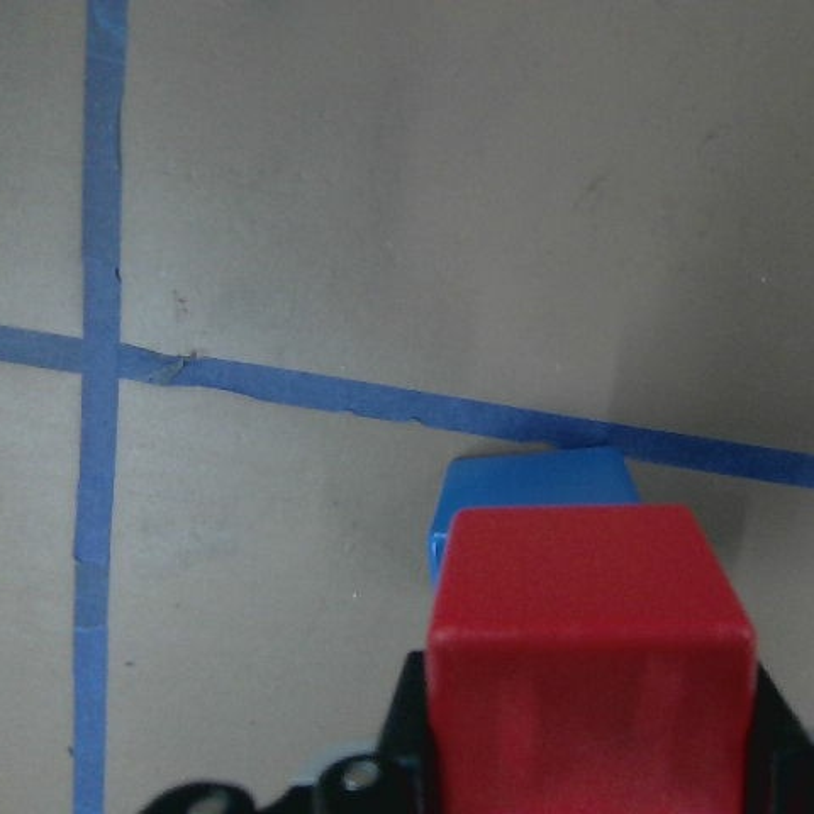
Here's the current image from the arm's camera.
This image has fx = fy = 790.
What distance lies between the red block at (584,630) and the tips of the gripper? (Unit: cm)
4 cm.
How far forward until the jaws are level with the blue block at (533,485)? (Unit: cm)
4 cm.
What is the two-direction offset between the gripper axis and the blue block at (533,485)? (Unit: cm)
1 cm left / 3 cm up.
